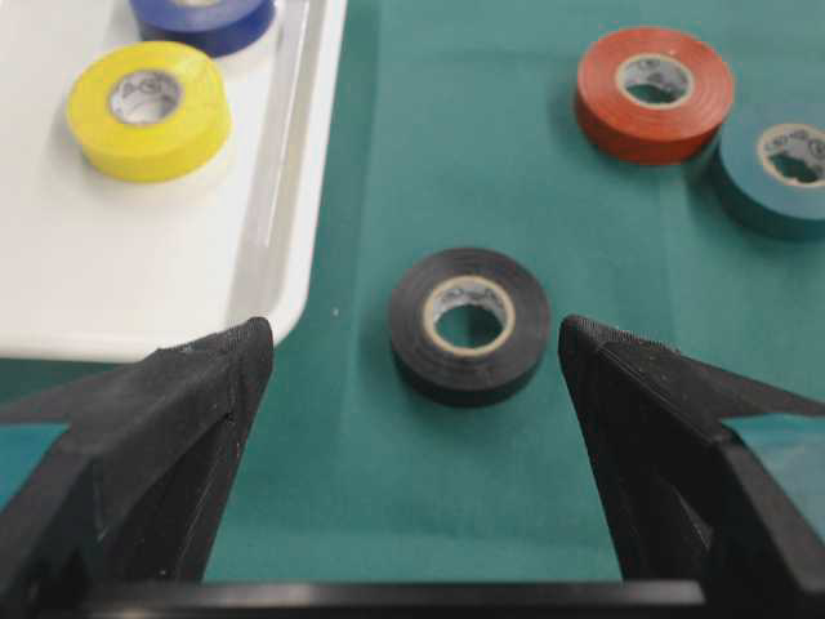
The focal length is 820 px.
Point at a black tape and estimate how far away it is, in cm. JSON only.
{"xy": [456, 377], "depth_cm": 32.2}
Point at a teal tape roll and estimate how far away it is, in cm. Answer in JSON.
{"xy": [771, 147], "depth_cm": 38.9}
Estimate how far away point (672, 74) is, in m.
0.407
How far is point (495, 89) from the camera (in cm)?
42.1
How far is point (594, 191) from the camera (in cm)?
38.7
